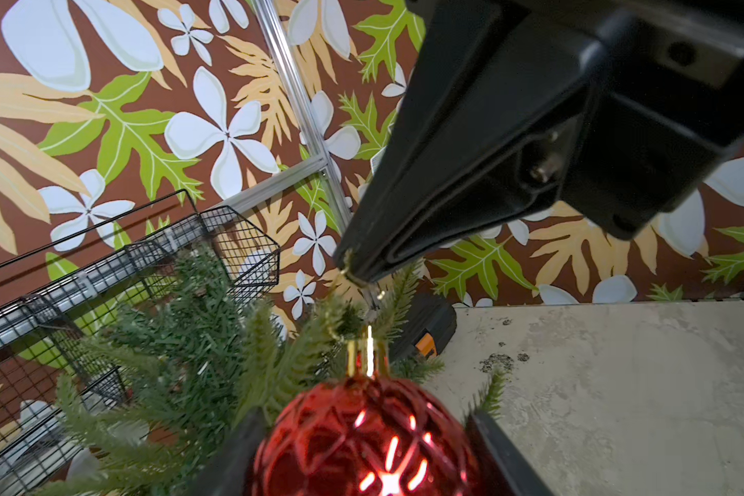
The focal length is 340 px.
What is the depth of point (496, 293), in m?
0.79
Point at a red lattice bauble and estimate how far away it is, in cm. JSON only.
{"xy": [367, 463], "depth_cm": 6.2}
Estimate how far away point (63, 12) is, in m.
0.45
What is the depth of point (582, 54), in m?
0.07
